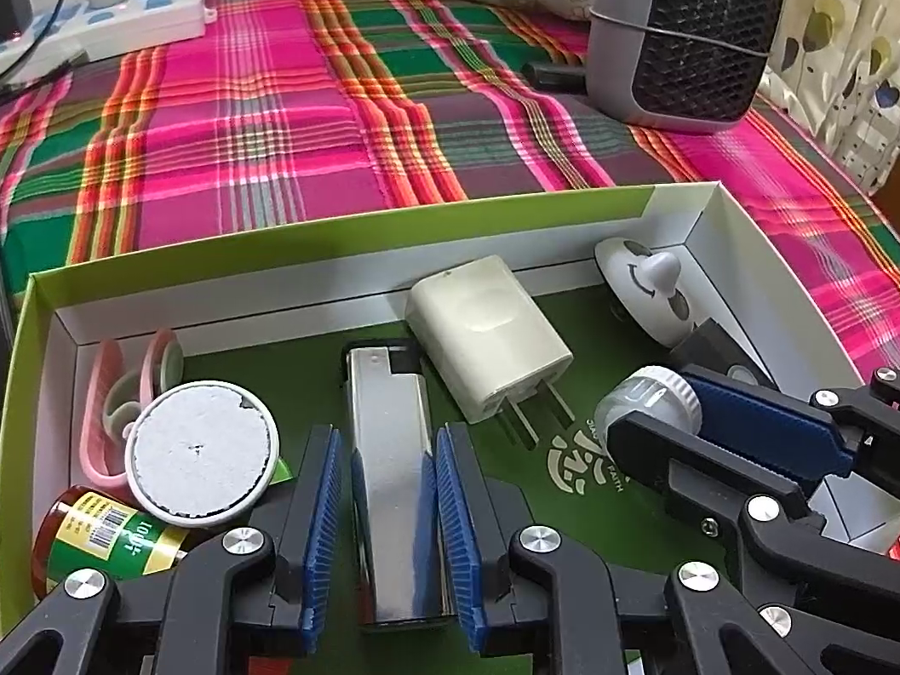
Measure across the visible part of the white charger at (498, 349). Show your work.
Actual size: about 3.3 cm
Opposite edges: (445, 382), (547, 321)
Apparent size = sqrt((547 - 445)^2 + (382 - 321)^2) = 119 px
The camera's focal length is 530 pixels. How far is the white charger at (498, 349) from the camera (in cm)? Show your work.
Distance from the camera = focal length * actual size / apparent size = 530 * 3.3 / 119 = 14.7 cm
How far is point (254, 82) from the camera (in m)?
0.259
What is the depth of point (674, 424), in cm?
11.9
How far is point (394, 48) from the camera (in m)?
0.293
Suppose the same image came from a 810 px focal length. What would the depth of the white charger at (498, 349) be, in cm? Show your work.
Distance from the camera = focal length * actual size / apparent size = 810 * 3.3 / 119 = 22.5 cm
